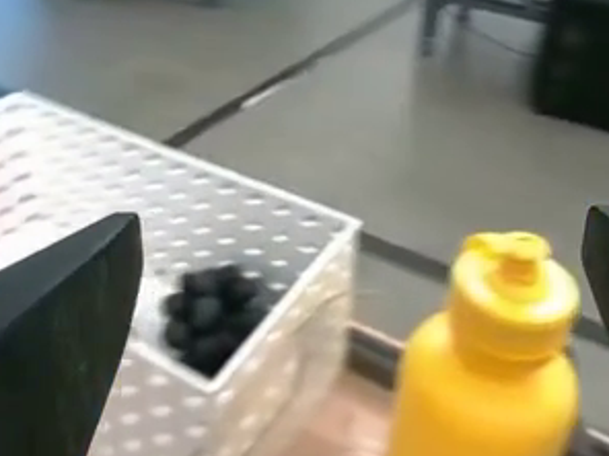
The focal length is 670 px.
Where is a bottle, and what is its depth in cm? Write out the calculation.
Position in the image: (486, 413)
Edge pixels: (401, 361), (577, 390)
Size in pixels = √((577 - 401)² + (390 - 361)²) = 178 px
Real size ≈ 7.1 cm
Depth = focal length · real size / size in pixels = 670 · 7.1 / 178 = 26.7 cm
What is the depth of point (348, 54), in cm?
300.5
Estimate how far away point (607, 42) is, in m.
2.423
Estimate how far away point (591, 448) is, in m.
0.375
